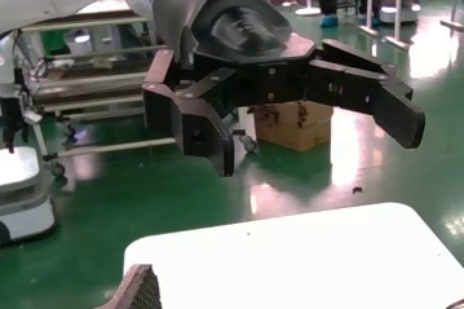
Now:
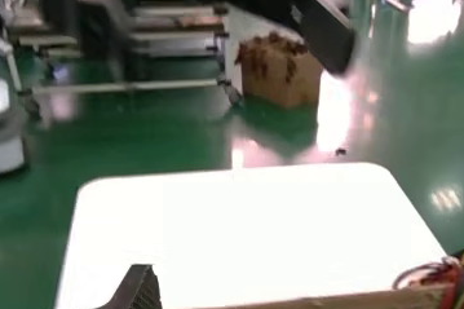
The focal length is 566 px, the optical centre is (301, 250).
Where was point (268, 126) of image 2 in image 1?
[284, 170]
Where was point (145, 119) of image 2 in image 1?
[165, 173]
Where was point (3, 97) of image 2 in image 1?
[33, 163]
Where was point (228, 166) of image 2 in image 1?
[249, 213]
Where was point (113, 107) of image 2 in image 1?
[133, 164]
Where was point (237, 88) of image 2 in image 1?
[251, 136]
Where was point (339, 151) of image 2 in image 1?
[355, 190]
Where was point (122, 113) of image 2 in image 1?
[143, 168]
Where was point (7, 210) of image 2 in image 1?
[42, 270]
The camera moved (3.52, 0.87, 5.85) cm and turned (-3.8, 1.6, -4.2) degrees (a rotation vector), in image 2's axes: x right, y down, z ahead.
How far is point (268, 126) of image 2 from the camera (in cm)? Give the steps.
Same point in image 1: (284, 170)
Lens distortion: small
Corrected for the turn = (284, 170) rotated by (3.8, -1.6, 4.2) degrees = (275, 130)
Disparity in x = 275 − 268 = 7 px, too small to triangulate
Depth by eye ≈ 284.9 cm
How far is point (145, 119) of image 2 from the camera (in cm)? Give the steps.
Same point in image 1: (165, 173)
Lens distortion: small
Corrected for the turn = (165, 173) rotated by (3.8, -1.6, 4.2) degrees = (154, 123)
Disparity in x = 154 − 145 = 9 px, too small to triangulate
Depth by eye ≈ 284.5 cm
